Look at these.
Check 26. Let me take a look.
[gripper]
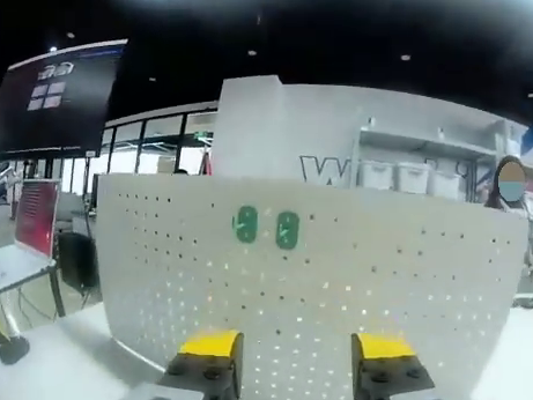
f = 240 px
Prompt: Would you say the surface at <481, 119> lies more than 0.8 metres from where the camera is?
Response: Yes.

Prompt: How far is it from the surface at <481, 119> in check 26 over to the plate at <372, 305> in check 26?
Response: ~3.31 metres.

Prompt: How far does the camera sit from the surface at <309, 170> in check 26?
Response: ~2.73 metres.

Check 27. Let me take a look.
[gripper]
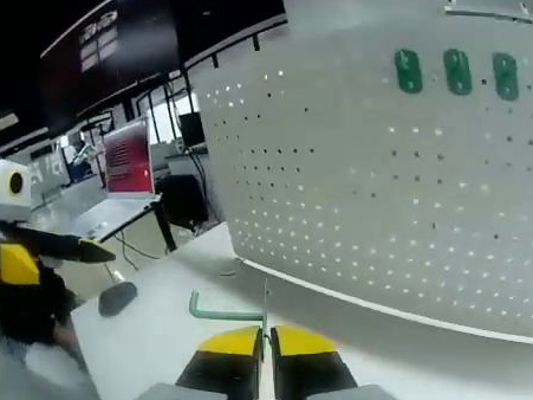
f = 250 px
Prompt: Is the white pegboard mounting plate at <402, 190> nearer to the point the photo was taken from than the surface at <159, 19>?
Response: Yes.

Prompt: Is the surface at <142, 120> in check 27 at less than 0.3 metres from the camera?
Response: No.

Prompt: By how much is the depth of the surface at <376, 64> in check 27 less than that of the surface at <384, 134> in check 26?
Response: 1.78 metres.

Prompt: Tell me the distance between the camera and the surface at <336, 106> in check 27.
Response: ~0.26 metres.

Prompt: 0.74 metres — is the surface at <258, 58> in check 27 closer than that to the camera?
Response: Yes.

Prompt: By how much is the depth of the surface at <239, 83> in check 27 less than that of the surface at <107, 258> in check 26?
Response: 0.06 metres.

